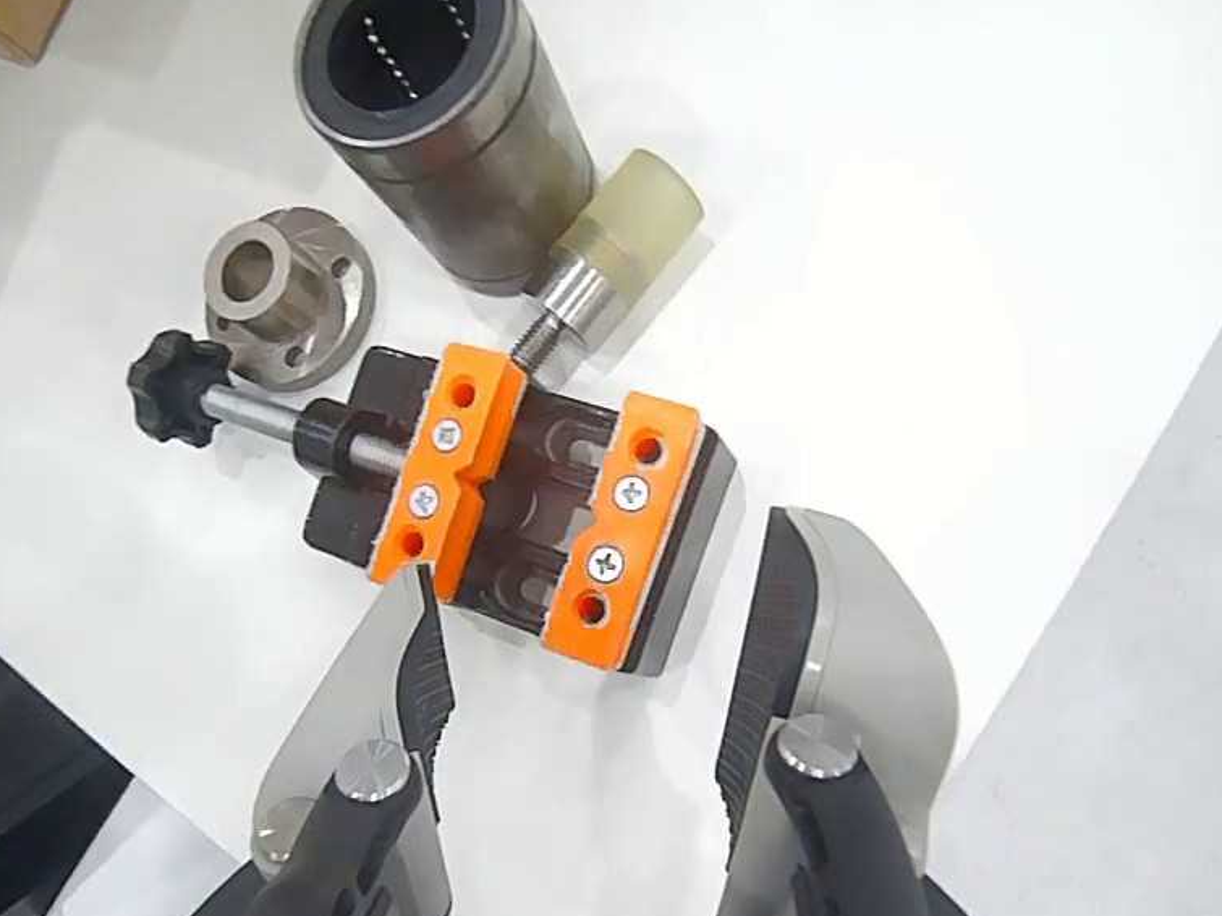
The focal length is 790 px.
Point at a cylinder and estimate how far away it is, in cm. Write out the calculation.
Position in the image: (420, 60)
Endpoints: (369, 187), (536, 31)
Size in the image = sqrt((536 - 369)^2 + (187 - 31)^2) = 229 px
Actual size: about 4.8 cm
Depth = focal length * actual size / size in the image = 790 * 4.8 / 229 = 16.6 cm
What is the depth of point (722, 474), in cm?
19.4
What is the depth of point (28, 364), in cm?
27.1
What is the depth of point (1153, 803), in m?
0.67
